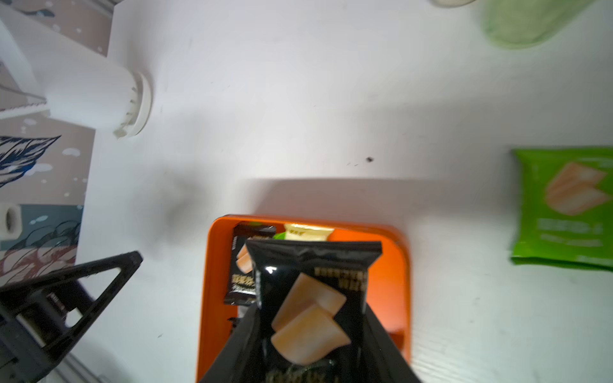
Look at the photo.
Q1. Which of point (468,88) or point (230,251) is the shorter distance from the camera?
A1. point (468,88)

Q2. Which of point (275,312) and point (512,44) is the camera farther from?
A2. point (512,44)

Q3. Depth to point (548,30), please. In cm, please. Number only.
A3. 16.3

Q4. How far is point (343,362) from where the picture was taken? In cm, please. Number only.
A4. 7.7

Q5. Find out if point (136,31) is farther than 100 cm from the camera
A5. No.

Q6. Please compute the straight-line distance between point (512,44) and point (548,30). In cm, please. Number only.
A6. 2.2

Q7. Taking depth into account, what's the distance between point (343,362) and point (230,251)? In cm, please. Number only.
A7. 18.1

